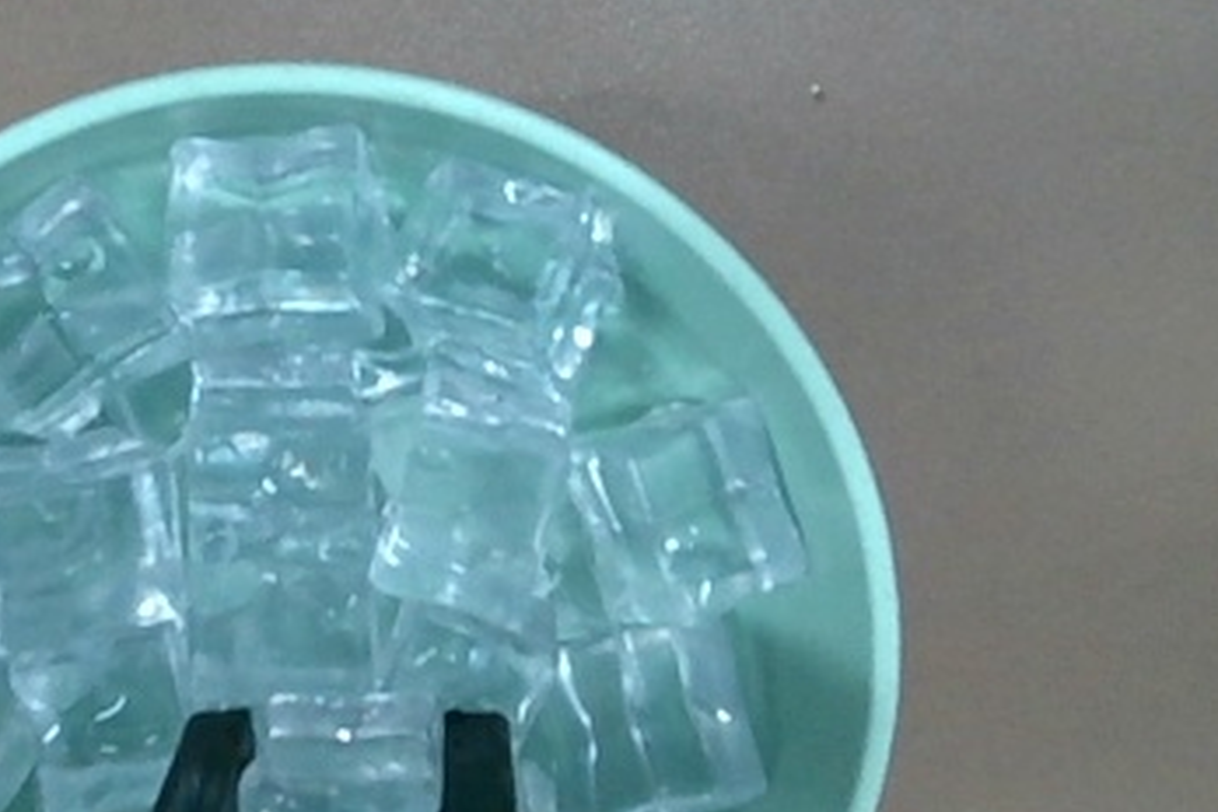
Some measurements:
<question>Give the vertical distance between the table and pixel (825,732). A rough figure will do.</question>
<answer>0.05m</answer>
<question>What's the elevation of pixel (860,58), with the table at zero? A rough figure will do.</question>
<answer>0.00m</answer>
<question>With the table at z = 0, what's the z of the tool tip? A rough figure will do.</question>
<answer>0.04m</answer>
